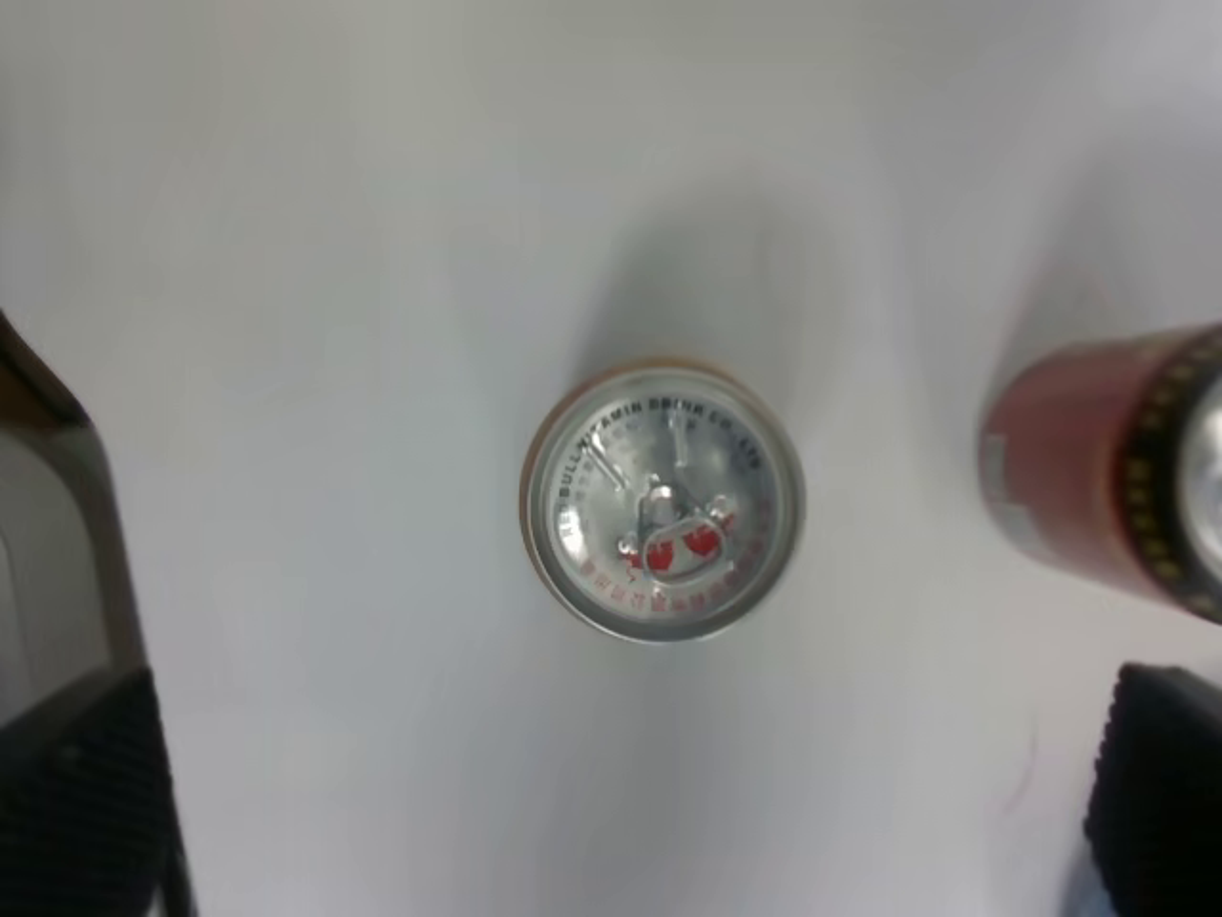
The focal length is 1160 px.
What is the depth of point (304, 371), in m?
0.329
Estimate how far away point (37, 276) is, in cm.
32.8
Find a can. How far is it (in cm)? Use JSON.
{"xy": [663, 495], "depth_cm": 24.2}
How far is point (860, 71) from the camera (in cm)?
33.0
